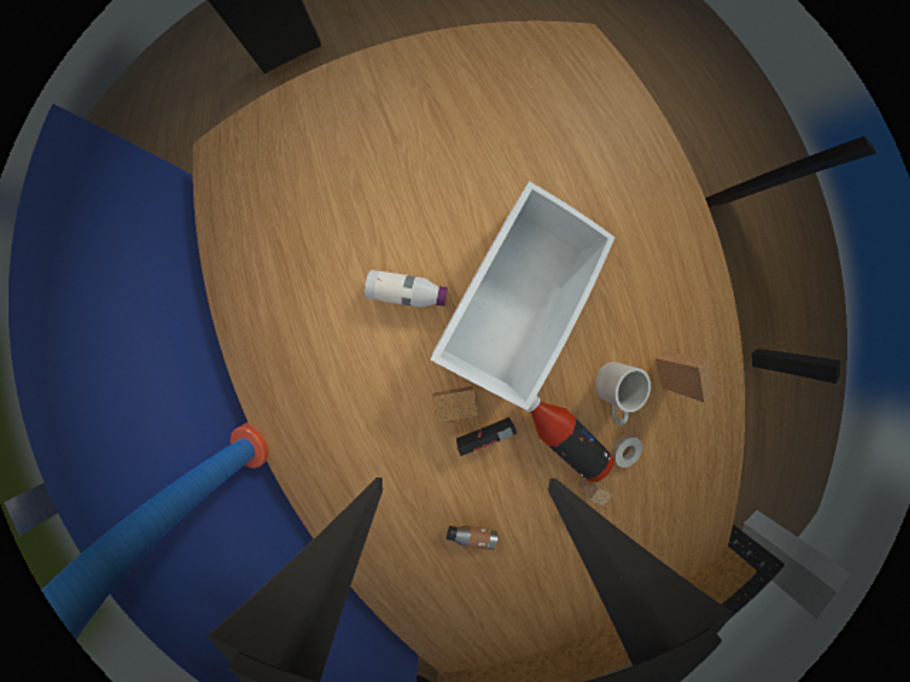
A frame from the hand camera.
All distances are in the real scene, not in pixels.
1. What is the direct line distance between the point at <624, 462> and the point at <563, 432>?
8.0 inches
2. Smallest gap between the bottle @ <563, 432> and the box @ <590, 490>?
0.6 inches
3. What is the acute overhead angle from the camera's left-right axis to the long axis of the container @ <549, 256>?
61°
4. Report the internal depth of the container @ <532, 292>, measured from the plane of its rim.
4.1 inches
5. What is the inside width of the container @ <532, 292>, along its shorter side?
5.0 inches
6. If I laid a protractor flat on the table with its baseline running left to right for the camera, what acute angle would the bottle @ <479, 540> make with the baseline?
17°
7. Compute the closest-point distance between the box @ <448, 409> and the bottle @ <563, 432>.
2.8 inches
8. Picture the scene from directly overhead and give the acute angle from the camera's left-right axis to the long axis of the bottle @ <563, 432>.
43°
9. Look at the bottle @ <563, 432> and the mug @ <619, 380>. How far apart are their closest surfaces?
1.7 inches
